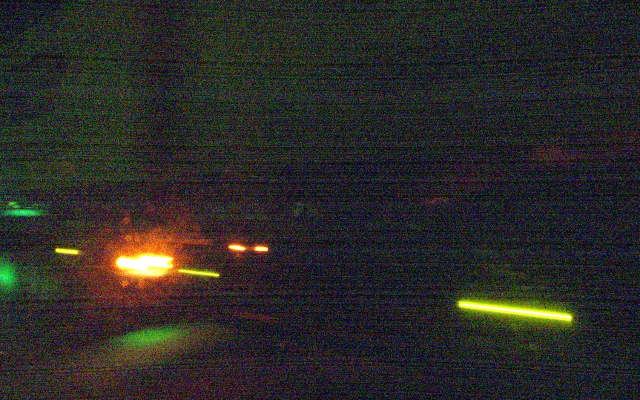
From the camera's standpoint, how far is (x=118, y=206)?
4.10m

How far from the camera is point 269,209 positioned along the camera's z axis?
9.43ft

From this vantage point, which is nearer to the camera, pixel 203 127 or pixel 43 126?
pixel 203 127

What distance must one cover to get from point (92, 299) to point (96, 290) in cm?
17

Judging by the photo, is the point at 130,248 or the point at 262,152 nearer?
the point at 262,152

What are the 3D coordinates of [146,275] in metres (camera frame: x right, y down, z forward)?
(-2.03, 0.86, 4.41)

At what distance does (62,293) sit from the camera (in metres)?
4.90

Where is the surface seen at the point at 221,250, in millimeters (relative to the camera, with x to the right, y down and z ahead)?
(-1102, 550, 4217)

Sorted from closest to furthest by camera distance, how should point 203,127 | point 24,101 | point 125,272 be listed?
1. point 203,127
2. point 125,272
3. point 24,101

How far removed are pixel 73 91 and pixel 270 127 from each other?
3.33m

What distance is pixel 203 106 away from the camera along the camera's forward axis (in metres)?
3.23

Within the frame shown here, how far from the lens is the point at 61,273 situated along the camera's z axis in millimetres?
5101

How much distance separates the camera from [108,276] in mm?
4477

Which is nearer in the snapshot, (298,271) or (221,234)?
(298,271)

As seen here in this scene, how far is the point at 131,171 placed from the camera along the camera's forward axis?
396cm

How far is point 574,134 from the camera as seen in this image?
65.1 inches

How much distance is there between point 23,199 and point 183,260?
3.29 m

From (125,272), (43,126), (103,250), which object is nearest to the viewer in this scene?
(125,272)

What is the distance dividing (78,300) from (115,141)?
2141 mm

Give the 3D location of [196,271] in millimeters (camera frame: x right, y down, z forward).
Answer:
(-1321, 739, 4003)

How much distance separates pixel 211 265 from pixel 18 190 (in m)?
3.78

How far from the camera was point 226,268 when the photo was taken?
14.4 ft

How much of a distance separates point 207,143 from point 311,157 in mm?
1280
